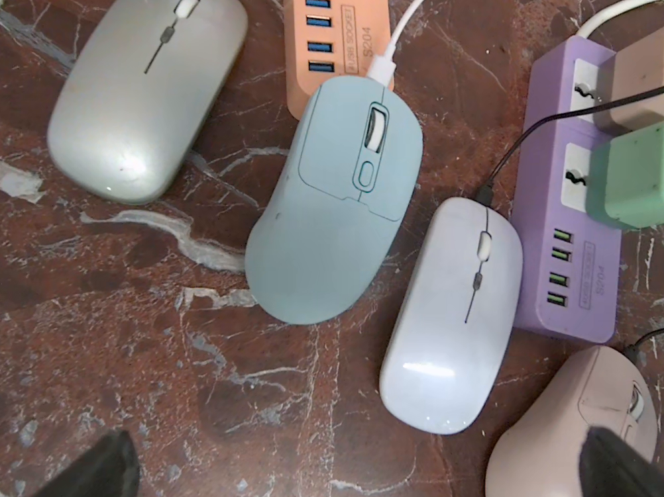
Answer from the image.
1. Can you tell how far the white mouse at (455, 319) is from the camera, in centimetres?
21.4 centimetres, roughly.
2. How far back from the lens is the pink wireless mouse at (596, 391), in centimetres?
About 22.6 centimetres from the camera.
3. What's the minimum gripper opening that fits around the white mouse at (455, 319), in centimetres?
It's about 5.6 centimetres across.
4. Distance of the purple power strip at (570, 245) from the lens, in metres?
About 0.233 metres from the camera.
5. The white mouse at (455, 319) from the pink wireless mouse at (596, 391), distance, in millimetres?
Around 84 millimetres, point to point.
